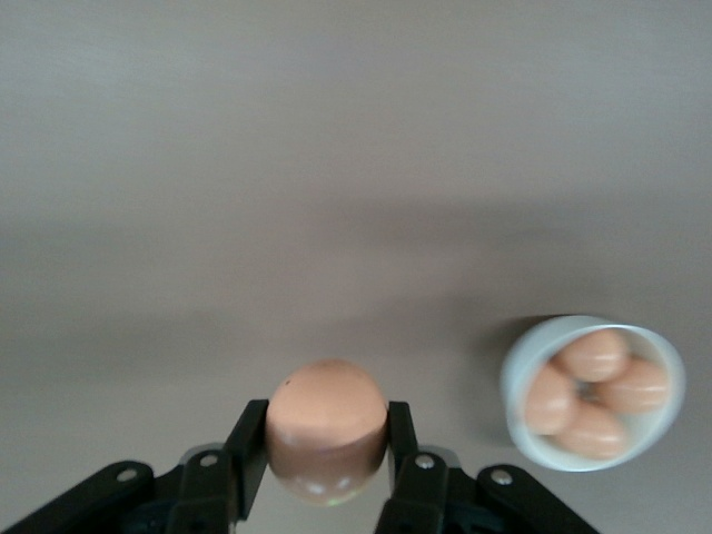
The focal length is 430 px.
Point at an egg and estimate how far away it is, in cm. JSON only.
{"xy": [325, 427], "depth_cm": 13.8}
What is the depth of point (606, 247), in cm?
31.4
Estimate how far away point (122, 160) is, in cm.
27.3
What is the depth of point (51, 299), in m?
0.29
